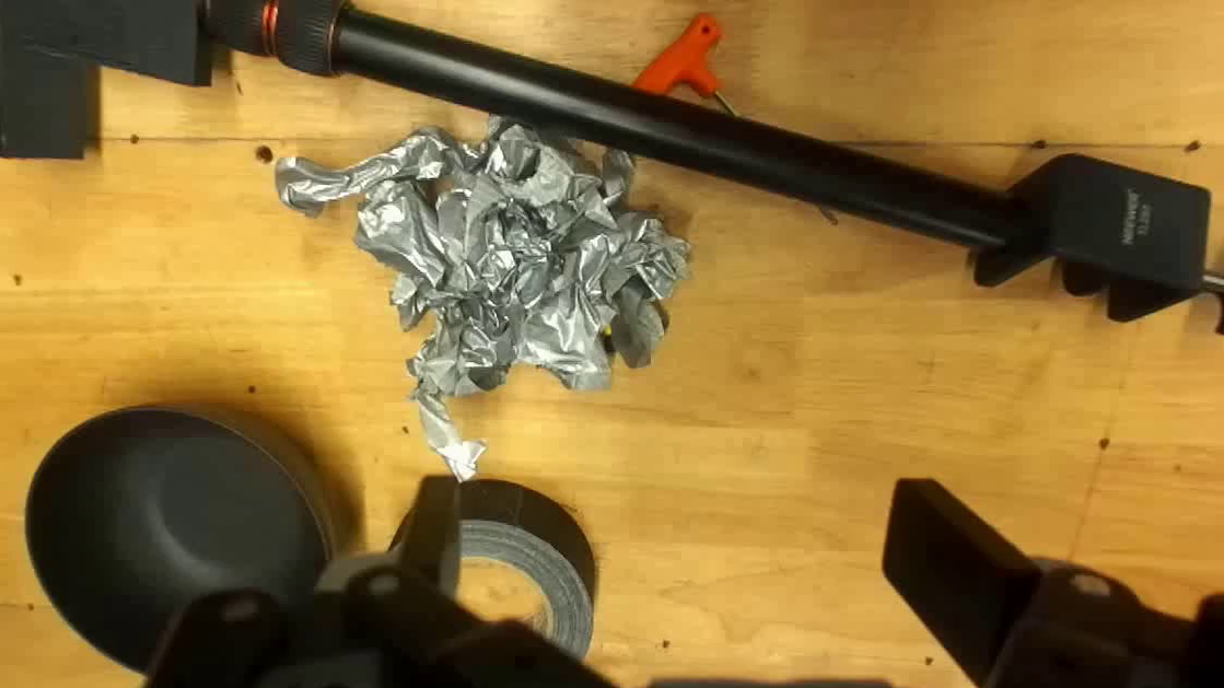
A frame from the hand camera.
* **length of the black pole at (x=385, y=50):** 322 mm
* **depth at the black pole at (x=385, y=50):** 357 mm
